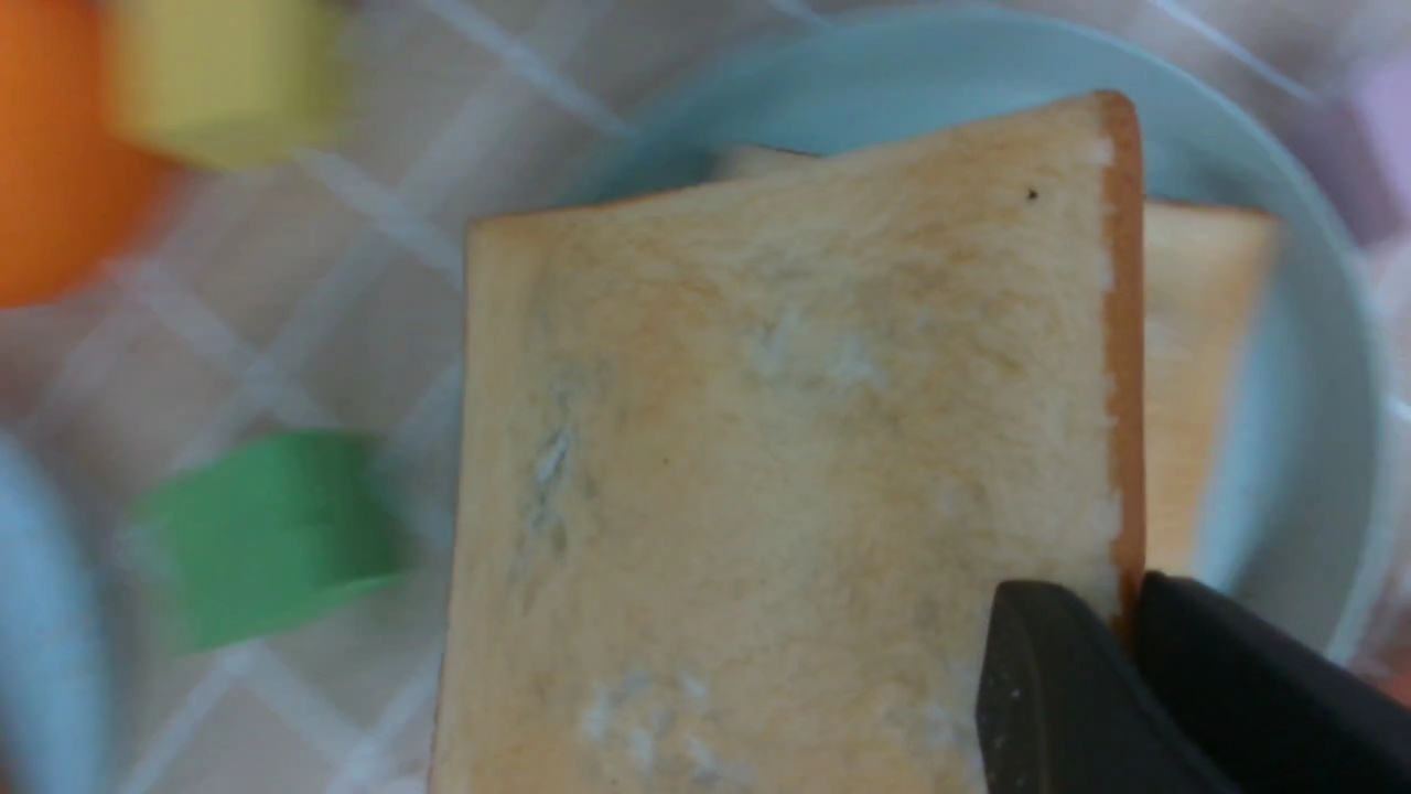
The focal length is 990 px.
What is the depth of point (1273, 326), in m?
0.217
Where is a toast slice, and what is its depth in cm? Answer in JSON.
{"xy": [771, 463], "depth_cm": 14.2}
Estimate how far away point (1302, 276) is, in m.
0.212
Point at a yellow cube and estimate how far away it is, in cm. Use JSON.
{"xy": [221, 77], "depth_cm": 22.7}
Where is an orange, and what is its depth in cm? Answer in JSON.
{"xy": [54, 164], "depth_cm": 22.2}
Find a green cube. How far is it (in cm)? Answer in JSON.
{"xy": [269, 530], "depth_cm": 21.3}
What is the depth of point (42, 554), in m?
0.237
